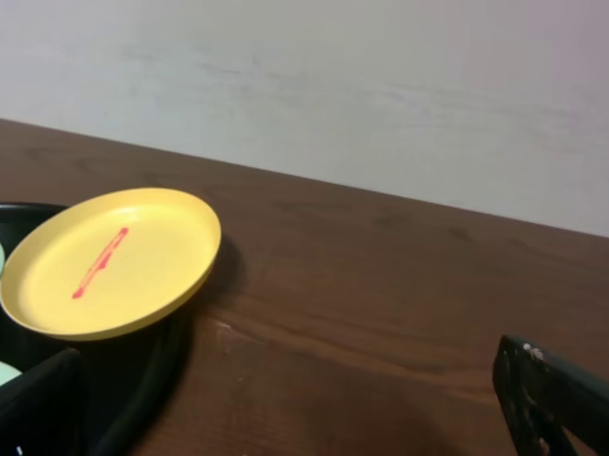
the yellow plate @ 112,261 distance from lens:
35.5 cm
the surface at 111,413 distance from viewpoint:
25.5 cm
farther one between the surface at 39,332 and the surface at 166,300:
the surface at 166,300
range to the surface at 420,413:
29.5 cm
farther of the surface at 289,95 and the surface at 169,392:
the surface at 289,95
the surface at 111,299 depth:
32.1 cm
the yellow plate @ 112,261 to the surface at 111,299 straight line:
4.7 cm
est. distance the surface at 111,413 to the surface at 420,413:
20.9 cm
